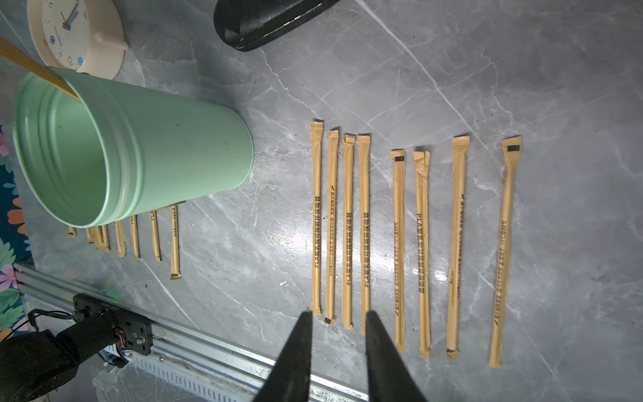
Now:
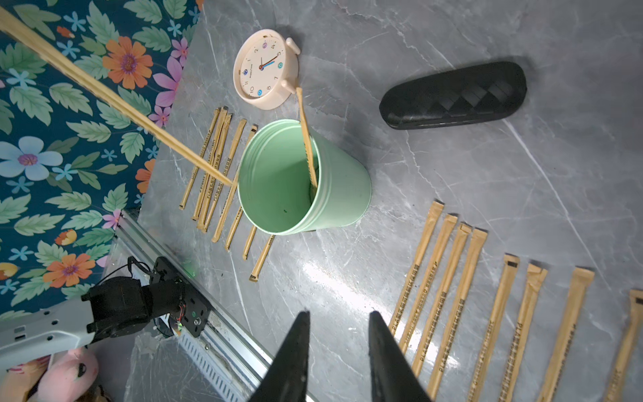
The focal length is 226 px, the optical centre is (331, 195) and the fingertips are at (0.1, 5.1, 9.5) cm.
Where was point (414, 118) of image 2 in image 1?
[251, 27]
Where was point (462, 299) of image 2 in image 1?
[366, 213]
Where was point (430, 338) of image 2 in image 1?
[350, 261]
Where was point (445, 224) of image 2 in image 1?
[330, 143]
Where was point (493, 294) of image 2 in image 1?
[391, 196]
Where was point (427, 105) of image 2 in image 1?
[257, 4]
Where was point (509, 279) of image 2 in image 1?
[401, 175]
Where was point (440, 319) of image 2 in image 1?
[354, 239]
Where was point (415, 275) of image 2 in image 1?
[319, 207]
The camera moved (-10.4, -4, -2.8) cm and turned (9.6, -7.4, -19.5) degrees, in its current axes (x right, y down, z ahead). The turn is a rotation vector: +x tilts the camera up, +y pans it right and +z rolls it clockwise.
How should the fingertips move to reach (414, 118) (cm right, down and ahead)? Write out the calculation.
In image 1: (251, 27)
Lens distortion: small
Without the rotation = (251, 27) rotated by (-9.6, 7.4, 19.5) degrees = (335, 72)
Shift in x = 335 - 414 = -79 px
Pixels from centre = 335 - 331 = 4 px
Depth = (focal length * move right - pixels from centre * move ahead) / shift = (226 * (-10.4) - 4 * (-2.8)) / (-79) = (-2350.4 - (-11.2)) / (-79) = -2339.2 / (-79) = 29.6 cm
Right of the camera: about 10.8 cm
Down from the camera: about -9.4 cm
Offset = (right, down, depth) - fingertips = (10.8, -9.4, 29.6) - (0.1, 5.1, 9.5) = (10.7, -14.5, 20.1) cm
If I closed now, would that point be between the fingertips? no
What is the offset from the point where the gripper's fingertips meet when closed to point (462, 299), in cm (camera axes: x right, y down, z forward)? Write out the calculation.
In image 1: (366, 213)
Lens distortion: small
Without the rotation = (366, 213) rotated by (-9.6, 7.4, 19.5) degrees = (383, 269)
Shift in x = 383 - 462 = -79 px
Pixels from centre = 383 - 331 = 52 px
Depth = (focal length * move right - pixels from centre * move ahead) / shift = (226 * (-10.4) - 52 * (-2.8)) / (-79) = (-2350.4 - (-145.6)) / (-79) = -2204.8 / (-79) = 27.9 cm
Right of the camera: about 16.2 cm
Down from the camera: about 12.0 cm
Offset = (right, down, depth) - fingertips = (16.2, 12.0, 27.9) - (0.1, 5.1, 9.5) = (16.1, 6.9, 18.4) cm
If I closed now, would that point be between the fingertips? no
